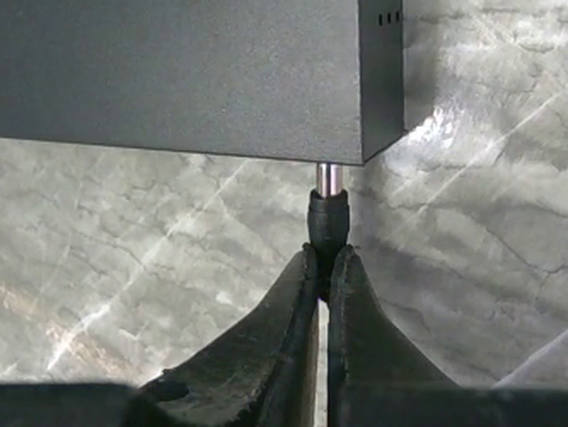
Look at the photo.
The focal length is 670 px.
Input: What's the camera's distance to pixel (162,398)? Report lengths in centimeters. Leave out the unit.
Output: 7.4
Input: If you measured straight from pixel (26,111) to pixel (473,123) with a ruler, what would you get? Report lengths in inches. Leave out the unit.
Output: 3.8
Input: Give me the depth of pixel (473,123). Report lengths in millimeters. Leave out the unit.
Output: 135
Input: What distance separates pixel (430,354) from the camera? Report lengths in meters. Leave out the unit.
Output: 0.157
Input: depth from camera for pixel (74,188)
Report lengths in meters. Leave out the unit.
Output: 0.191
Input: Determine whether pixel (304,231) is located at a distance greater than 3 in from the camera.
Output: yes
